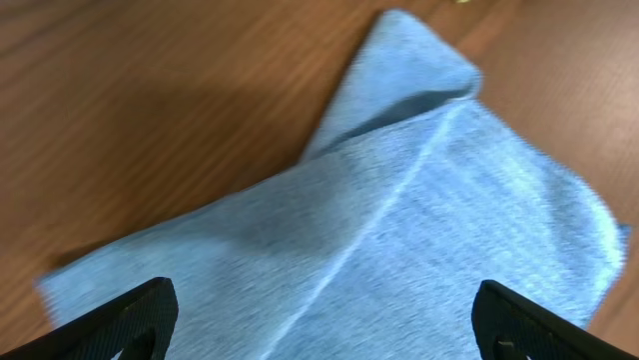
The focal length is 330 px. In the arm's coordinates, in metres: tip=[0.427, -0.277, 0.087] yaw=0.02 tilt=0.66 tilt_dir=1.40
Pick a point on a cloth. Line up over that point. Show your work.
Cloth: pixel (329, 266)
Spot straight below the gripper: (296, 269)
Gap right in the picture: about 0.019 m
Gap up in the picture: about 0.002 m
Picture right, in the arm's axes = (cos(yaw), sin(yaw)) = (cos(0.02), sin(0.02)) = (1.000, 0.020)
Picture up, in the arm's axes = (-sin(yaw), cos(yaw)) = (-0.020, 1.000)
Move = gap right * picture right + gap up * picture up = 0.019 * (1.000, 0.020) + 0.002 * (-0.020, 1.000) = (0.019, 0.002) m
Goal = tip + move = (0.427, -0.277) + (0.019, 0.002) = (0.446, -0.275) m
Distance to move = sqrt(0.019^2 + 0.002^2) = 0.019 m
Already lined up (within 0.02 m)? 0.019 < 0.02, so yes
